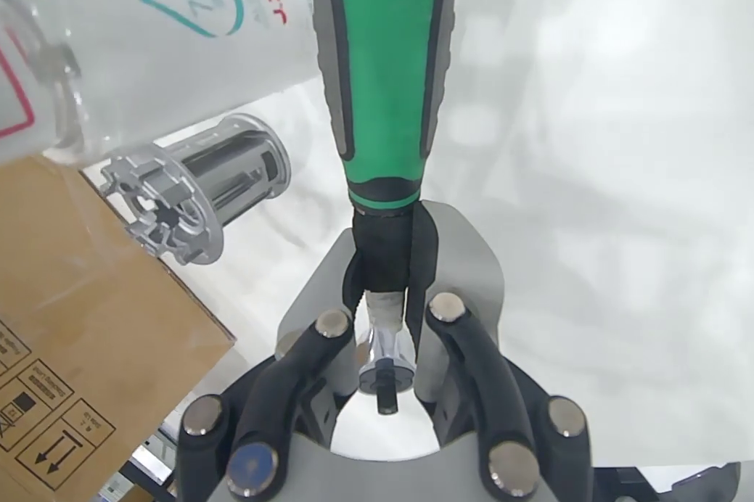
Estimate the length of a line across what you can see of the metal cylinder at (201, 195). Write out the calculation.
True span: about 4.7 cm
Opposite edges: (183, 140), (221, 253)
Apparent span = sqrt((221 - 183)^2 + (253 - 140)^2) = 119 px
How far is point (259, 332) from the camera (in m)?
0.290
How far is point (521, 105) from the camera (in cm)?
11.6
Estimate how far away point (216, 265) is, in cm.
25.9
